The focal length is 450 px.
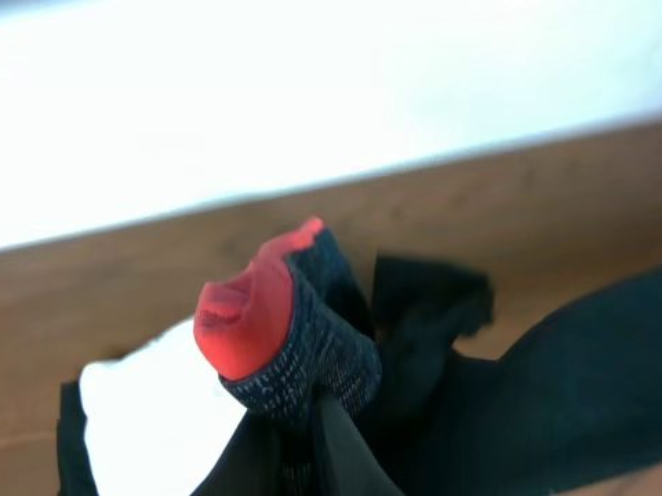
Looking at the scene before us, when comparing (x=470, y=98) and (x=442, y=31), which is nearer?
(x=442, y=31)

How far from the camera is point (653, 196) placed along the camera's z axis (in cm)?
77.7

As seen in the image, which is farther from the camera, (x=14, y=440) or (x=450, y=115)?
(x=450, y=115)

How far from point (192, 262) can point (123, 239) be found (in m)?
0.145

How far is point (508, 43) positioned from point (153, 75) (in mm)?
509

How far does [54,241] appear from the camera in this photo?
766 millimetres

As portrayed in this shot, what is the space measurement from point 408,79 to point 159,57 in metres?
0.359

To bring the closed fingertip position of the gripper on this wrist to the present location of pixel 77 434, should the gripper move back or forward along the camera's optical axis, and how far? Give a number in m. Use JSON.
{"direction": "forward", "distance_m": 0.420}

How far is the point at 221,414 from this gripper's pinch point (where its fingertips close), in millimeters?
499

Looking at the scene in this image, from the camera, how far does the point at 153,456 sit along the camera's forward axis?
485 mm

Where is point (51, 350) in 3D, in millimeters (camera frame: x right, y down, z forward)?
(-427, 157, 649)

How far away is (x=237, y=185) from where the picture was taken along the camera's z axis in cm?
77.6

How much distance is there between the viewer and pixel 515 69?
716 mm

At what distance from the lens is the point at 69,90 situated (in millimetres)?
565

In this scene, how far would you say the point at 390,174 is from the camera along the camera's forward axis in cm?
82.8

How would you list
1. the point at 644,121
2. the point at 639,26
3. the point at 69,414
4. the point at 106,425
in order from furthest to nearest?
the point at 644,121
the point at 639,26
the point at 69,414
the point at 106,425

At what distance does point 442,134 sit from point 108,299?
62.6cm

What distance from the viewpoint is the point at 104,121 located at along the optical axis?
24.19 inches

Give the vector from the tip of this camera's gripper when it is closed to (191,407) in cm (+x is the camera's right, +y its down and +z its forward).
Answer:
(-16.4, 16.2, 44.2)

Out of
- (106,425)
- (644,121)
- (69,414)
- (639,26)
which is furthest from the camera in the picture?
(644,121)

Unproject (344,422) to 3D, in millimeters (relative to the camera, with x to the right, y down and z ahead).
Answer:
(2, 28, 73)

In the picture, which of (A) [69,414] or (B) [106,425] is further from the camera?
(A) [69,414]

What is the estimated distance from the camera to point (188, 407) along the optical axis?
53.6 cm

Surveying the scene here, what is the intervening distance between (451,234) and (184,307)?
0.445 metres

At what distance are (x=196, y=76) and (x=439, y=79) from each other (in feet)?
1.188

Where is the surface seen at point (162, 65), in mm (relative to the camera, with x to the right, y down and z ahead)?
(-223, -241, 571)

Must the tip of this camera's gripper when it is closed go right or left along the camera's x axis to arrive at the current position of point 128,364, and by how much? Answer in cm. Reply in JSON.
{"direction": "left", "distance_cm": 24.9}
